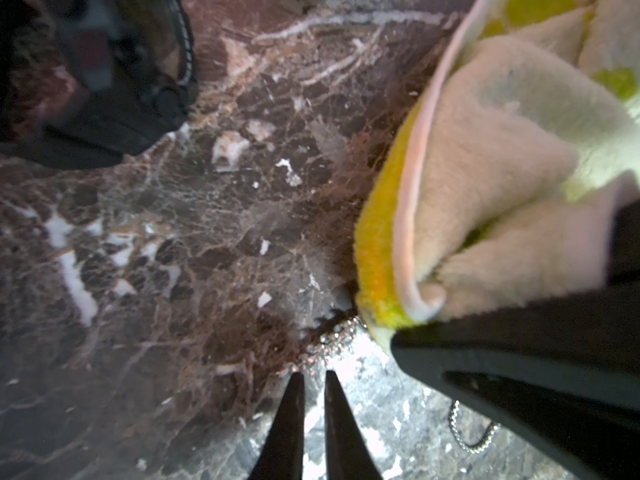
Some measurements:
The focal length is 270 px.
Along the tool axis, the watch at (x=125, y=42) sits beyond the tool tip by 16 millimetres.
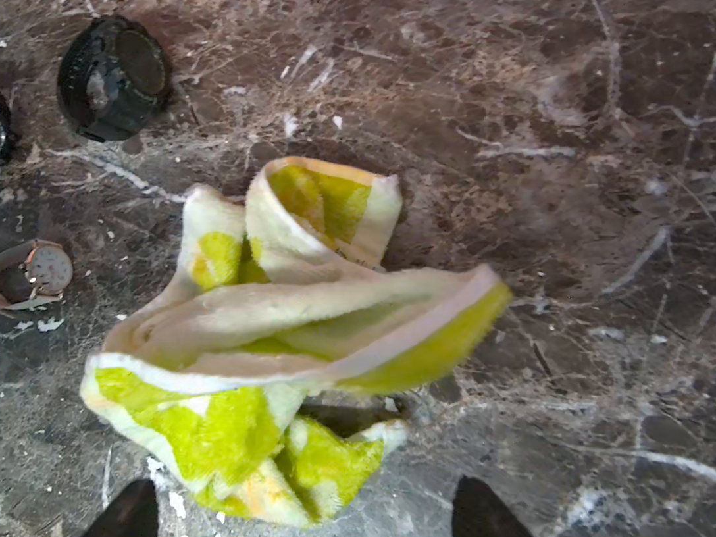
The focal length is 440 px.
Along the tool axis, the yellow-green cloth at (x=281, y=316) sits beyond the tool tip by 95 millimetres.
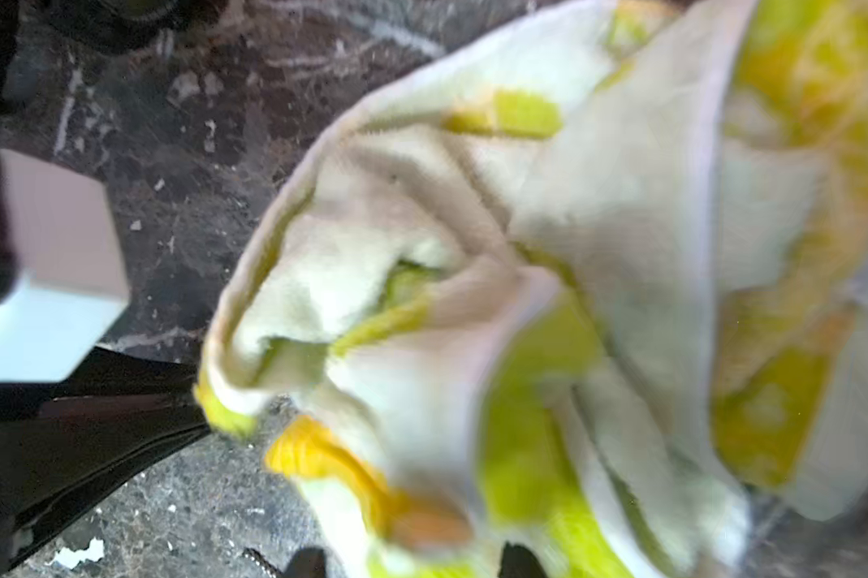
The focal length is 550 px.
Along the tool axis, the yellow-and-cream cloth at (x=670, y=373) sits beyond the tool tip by 38 millimetres.
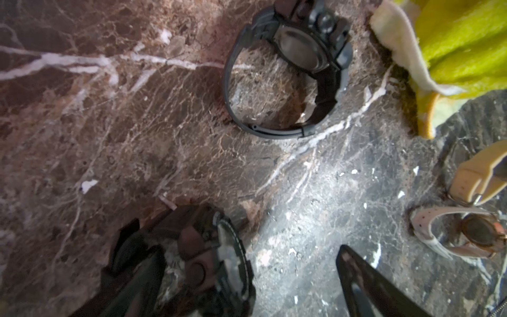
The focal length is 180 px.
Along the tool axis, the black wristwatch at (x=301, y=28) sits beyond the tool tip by 53 millimetres.
